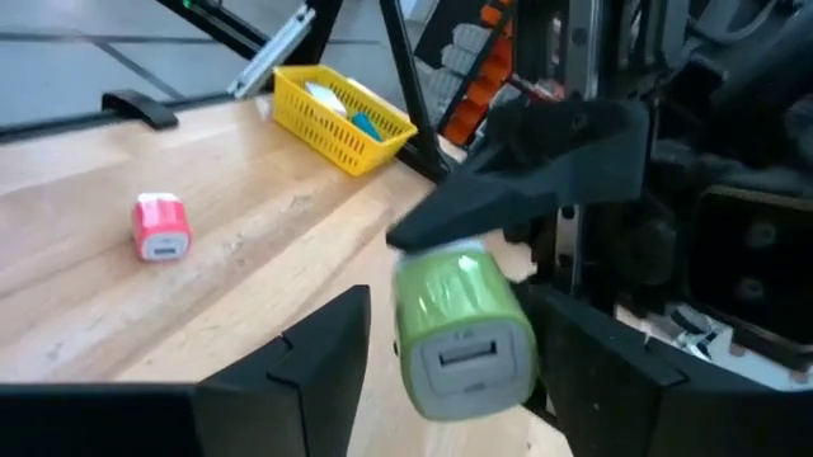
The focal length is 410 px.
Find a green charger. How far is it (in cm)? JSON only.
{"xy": [466, 342], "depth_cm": 8.6}
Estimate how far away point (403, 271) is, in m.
0.11
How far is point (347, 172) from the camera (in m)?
0.47
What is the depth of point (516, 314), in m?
0.09
